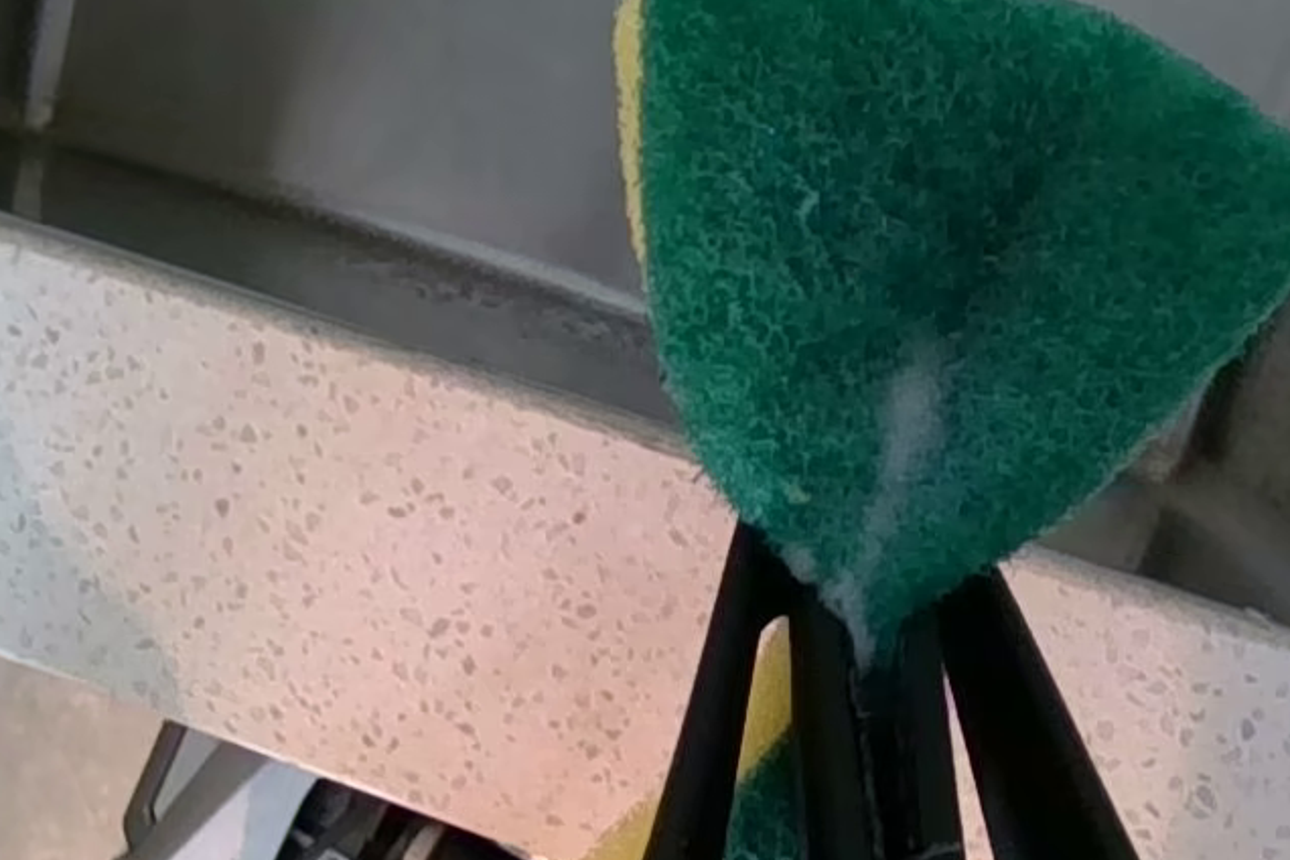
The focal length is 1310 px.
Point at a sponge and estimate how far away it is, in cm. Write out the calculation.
Position in the image: (938, 240)
Edge pixels: (672, 398), (1121, 21)
Apparent span = √((1121 − 672)² + (398 − 21)²) = 586 px
Physical span ≈ 4.6 cm
Distance = focal length × physical span ÷ apparent span = 1310 × 4.6 ÷ 586 = 10.3 cm
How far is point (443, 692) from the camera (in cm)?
30.2
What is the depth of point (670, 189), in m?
0.102
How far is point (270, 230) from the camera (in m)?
0.461
